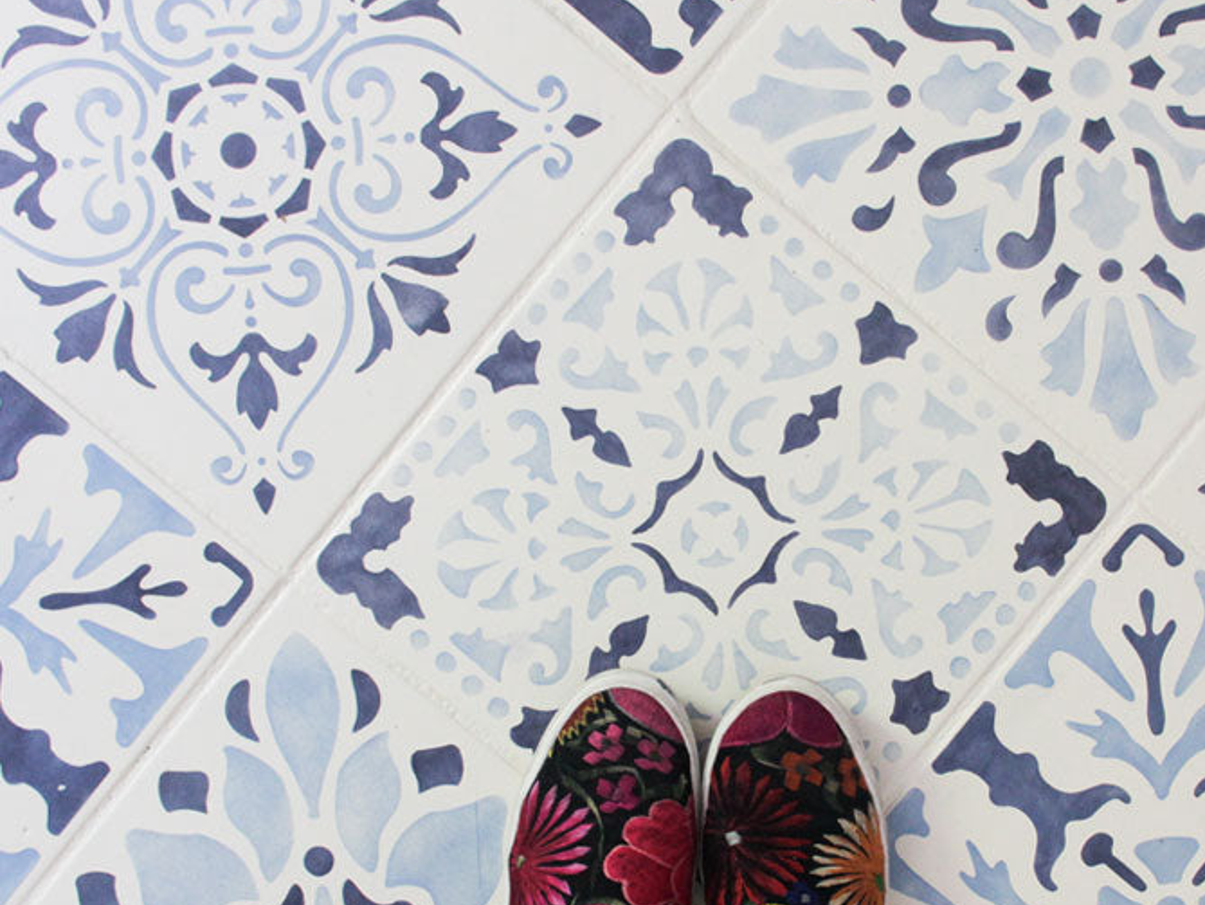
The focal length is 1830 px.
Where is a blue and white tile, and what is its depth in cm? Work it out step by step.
Location: (712, 485)
Edge pixels: (355, 507), (1090, 469)
Apparent size = √((1090 − 355)² + (507 − 469)²) = 736 px
Physical size ≈ 37.3 cm
Distance from the camera = focal length × physical size ÷ apparent size = 1830 × 37.3 ÷ 736 = 92.7 cm
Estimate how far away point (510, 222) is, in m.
0.93
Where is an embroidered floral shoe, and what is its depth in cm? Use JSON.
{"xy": [791, 855], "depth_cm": 91.9}
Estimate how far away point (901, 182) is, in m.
0.93
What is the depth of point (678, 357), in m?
0.93
